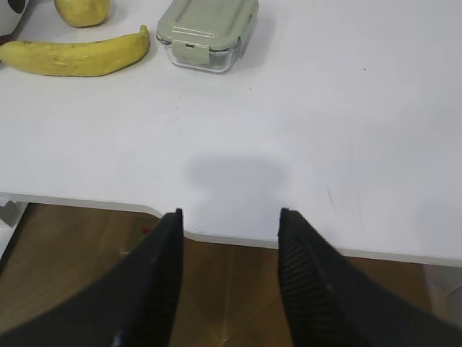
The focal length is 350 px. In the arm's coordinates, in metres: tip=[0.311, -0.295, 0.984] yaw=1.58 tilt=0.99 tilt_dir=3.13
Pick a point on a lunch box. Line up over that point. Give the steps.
Lunch box: at (208, 32)
Going straight down, the gripper lands at: (219, 321)
Offset right in the picture ≈ -0.013 m
Offset up in the picture ≈ 0.298 m
Picture right, in the arm's axes = (cos(yaw), sin(yaw)) = (cos(1.58), sin(1.58)) = (-0.009, 1.000)
Picture up, in the arm's axes = (-sin(yaw), cos(yaw)) = (-1.000, -0.009)
Move = offset right × picture right + offset up × picture up = -0.013 × (-0.009, 1.000) + 0.298 × (-1.000, -0.009) = (-0.298, -0.016) m
Goal = tip + move = (0.311, -0.295) + (-0.298, -0.016) = (0.013, -0.311) m
Distance to move = √((-0.298)² + (-0.016)²) = 0.298 m
Lined up before moving (within 0.02 m)? 0.298 ≥ 0.02, so no
